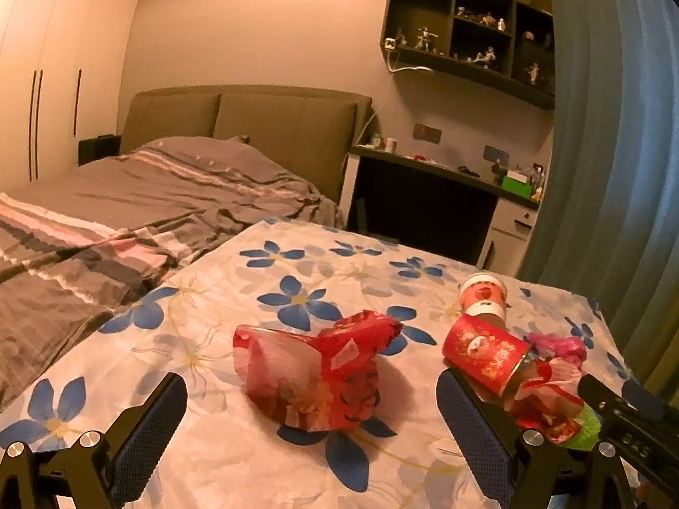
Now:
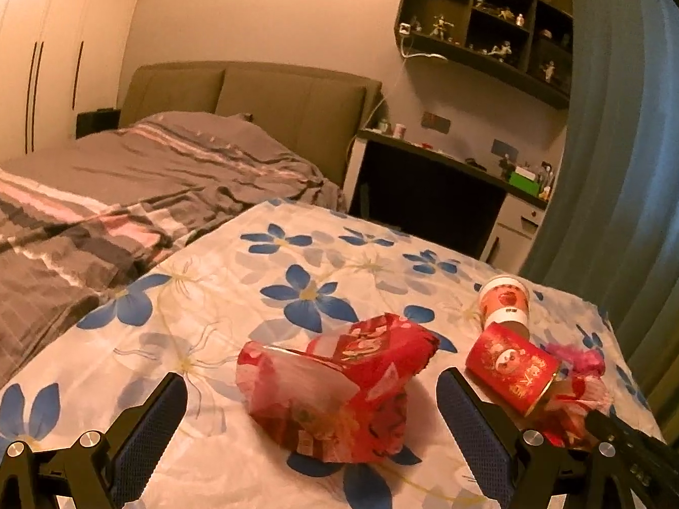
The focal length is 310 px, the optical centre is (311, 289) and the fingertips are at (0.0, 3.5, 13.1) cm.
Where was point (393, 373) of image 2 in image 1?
[352, 348]
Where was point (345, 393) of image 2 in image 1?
[318, 366]
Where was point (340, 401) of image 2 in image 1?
[316, 376]
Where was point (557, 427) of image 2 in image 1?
[532, 411]
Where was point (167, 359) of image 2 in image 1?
[177, 355]
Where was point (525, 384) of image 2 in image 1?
[495, 366]
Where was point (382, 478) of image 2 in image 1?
[360, 447]
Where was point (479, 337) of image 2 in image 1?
[452, 328]
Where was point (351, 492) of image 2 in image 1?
[332, 458]
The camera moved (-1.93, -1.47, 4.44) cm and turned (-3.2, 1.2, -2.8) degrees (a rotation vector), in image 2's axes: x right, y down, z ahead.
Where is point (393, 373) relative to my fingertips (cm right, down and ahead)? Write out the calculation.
In image 1: (352, 348)
Lens distortion: small
With the camera's turn undone = (352, 348) rotated by (3.2, -1.2, 2.8) degrees = (343, 332)
Parallax in x = 343 − 393 = -50 px
Pixels from centre = 343 − 311 = 32 px
Depth = (focal length × move right − pixels from centre × move ahead) ÷ parallax = (310 × (-1.93) − 32 × 4.44) ÷ (-50) = (-598.3 − 142.08) ÷ (-50) = -740.38 ÷ (-50) = 14.8 cm
Right of the camera ≈ 4.1 cm
Down from the camera ≈ 4.2 cm
From the fingertips = (right, down, depth) − fingertips = (4.1, 4.2, 14.8) − (0.0, 3.5, 13.1) = (4.1, 0.7, 1.7) cm
Between the fingers? maybe
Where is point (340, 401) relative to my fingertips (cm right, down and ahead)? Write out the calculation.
In image 1: (316, 376)
Lens distortion: too large to triangulate
Depth ≈ 14.7 cm
Right of the camera ≈ 1.4 cm
Down from the camera ≈ 5.6 cm
From the fingertips = (right, down, depth) − fingertips = (1.4, 5.6, 14.7) − (0.0, 3.5, 13.1) = (1.4, 2.1, 1.6) cm
Between the fingers? no
